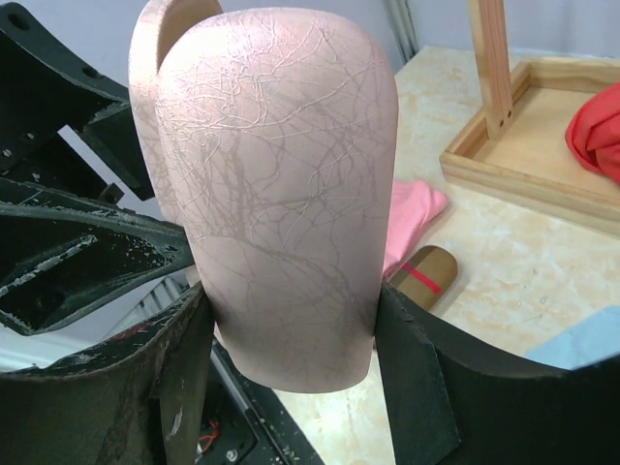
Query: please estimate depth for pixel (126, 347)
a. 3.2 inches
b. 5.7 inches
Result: a
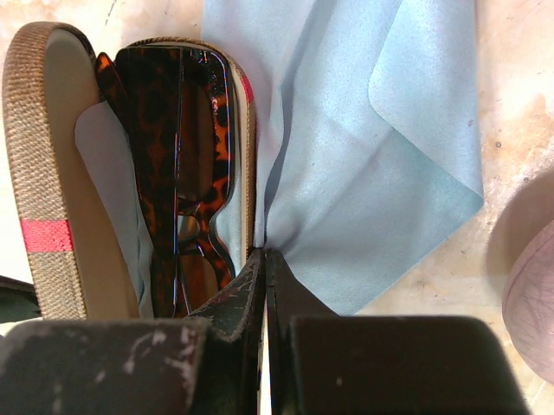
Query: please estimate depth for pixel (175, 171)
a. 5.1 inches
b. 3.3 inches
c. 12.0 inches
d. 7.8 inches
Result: a
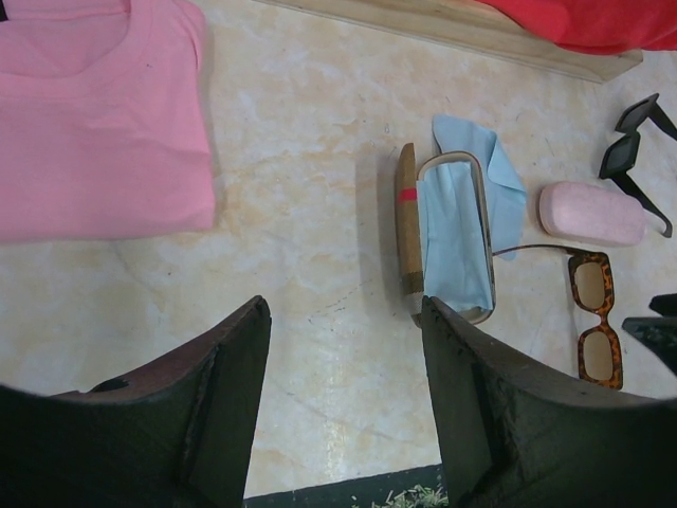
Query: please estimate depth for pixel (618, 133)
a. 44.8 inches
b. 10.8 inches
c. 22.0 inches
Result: c
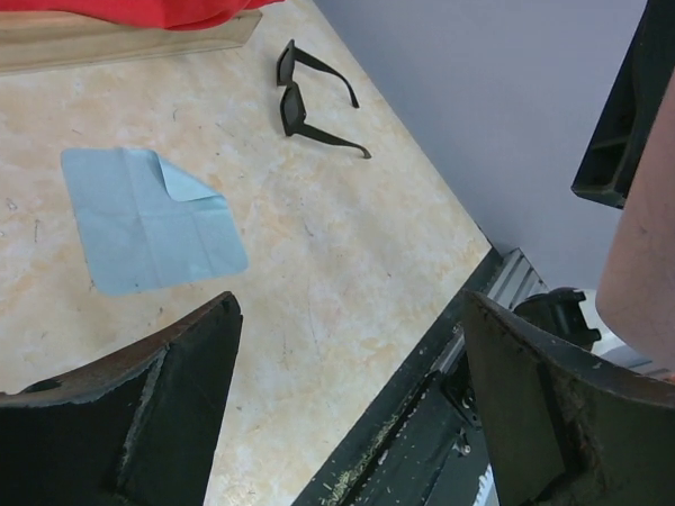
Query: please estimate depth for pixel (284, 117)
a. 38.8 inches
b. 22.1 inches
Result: b
